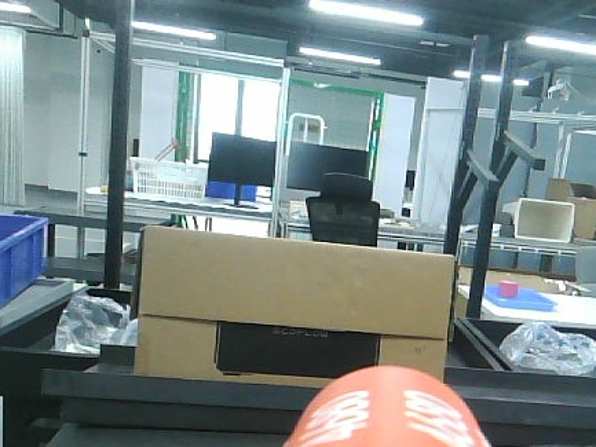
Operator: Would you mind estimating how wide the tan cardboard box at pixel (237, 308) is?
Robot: Just about 20.8 cm.
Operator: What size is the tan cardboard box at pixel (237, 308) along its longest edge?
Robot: around 44.1 cm
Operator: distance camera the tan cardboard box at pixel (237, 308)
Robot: It's about 96.1 cm away.
